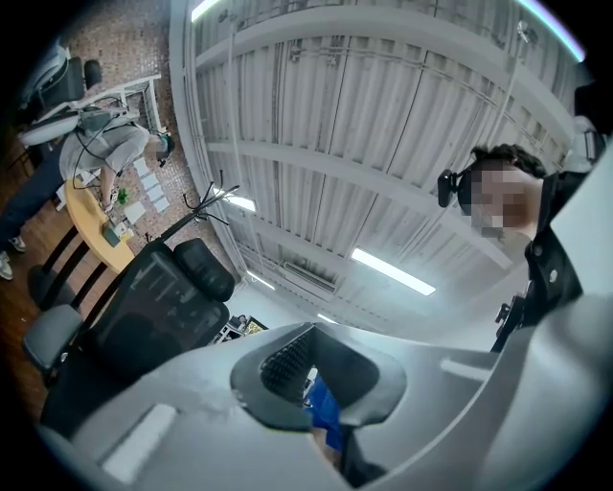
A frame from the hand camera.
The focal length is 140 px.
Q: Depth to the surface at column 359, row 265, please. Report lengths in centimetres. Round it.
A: approx. 254 centimetres
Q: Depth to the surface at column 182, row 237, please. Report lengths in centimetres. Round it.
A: approx. 264 centimetres
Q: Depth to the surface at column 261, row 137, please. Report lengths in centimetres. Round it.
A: approx. 178 centimetres
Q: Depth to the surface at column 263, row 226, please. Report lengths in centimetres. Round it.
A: approx. 298 centimetres
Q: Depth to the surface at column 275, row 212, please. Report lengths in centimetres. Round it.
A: approx. 271 centimetres
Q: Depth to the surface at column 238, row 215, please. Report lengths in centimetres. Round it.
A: approx. 299 centimetres
